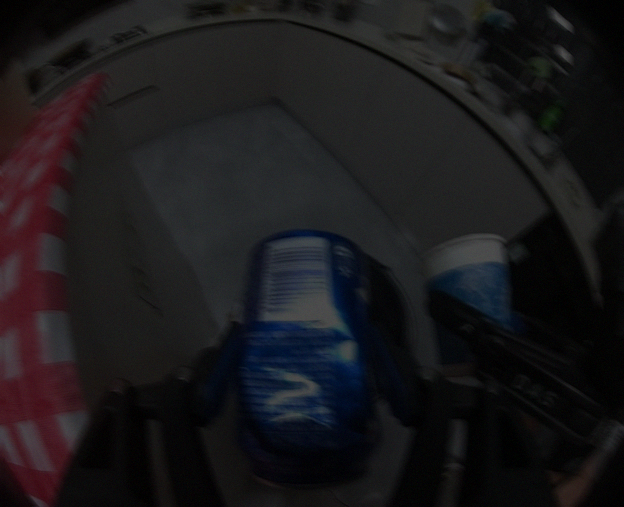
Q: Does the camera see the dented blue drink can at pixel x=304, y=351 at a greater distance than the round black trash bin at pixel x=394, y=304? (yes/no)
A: No.
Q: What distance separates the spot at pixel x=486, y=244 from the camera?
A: ~11.8 centimeters.
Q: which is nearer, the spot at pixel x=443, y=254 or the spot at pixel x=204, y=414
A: The spot at pixel x=204, y=414.
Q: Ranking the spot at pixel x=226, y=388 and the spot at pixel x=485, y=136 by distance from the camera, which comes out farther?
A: The spot at pixel x=485, y=136.
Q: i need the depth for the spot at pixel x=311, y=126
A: ~142.2 centimeters.
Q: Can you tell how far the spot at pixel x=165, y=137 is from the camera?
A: ~132.8 centimeters.
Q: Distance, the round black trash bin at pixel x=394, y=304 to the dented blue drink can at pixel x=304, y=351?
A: ~28.6 centimeters.
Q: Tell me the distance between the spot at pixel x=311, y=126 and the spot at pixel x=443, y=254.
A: ~159.5 centimeters.
